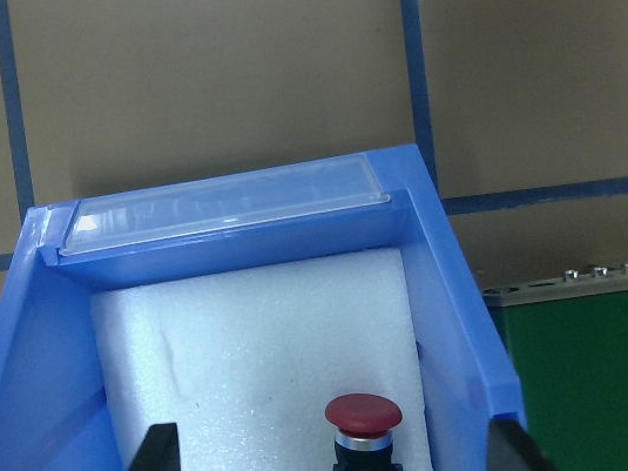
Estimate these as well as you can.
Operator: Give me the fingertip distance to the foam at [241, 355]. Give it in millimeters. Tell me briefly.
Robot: It's 145 mm.
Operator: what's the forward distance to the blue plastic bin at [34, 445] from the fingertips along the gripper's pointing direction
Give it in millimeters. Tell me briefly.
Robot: Approx. 71 mm.
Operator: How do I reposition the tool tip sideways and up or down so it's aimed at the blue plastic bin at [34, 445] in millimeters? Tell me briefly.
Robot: You'd go 123 mm to the left and 39 mm down.
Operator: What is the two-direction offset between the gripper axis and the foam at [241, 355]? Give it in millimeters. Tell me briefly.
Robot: Go 39 mm to the left and 20 mm down.
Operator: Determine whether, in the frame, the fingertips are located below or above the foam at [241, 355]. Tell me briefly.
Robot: The fingertips appear below the foam at [241, 355] in the frame.
